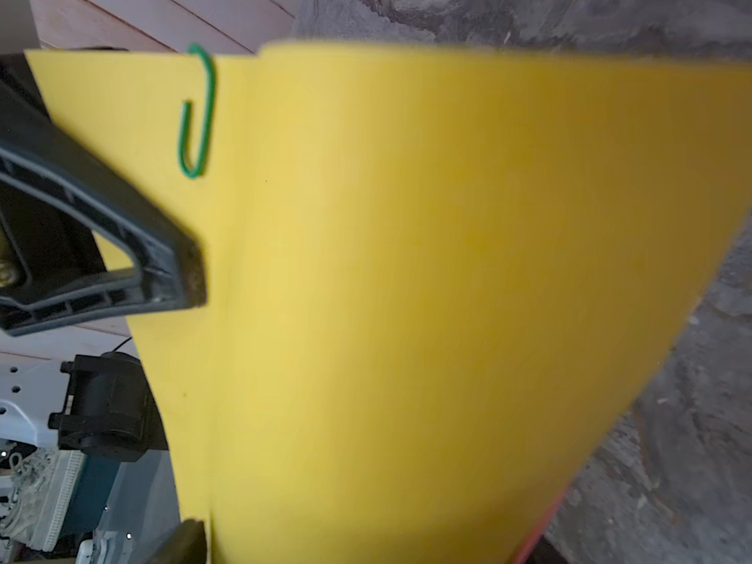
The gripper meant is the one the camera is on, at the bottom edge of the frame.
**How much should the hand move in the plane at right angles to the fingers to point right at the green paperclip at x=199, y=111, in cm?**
2.8 to the left; 8.2 up

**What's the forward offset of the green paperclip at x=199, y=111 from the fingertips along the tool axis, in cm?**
1.6

